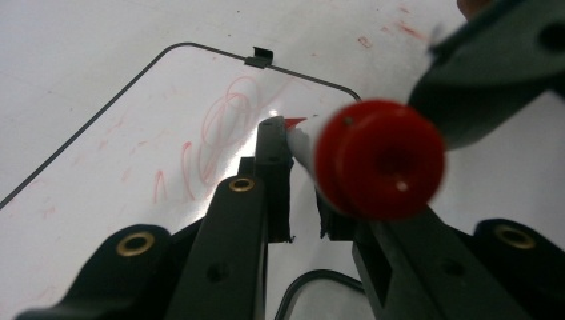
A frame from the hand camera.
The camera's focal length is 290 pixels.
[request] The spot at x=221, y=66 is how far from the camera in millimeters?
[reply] Around 216 mm.
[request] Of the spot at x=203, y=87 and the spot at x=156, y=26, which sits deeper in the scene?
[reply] It's the spot at x=156, y=26.
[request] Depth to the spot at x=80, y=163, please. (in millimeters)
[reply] Looks like 169 mm.
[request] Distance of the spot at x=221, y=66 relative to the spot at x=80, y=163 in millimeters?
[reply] It comes to 114 mm.
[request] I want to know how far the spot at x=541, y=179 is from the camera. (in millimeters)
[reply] About 169 mm from the camera.
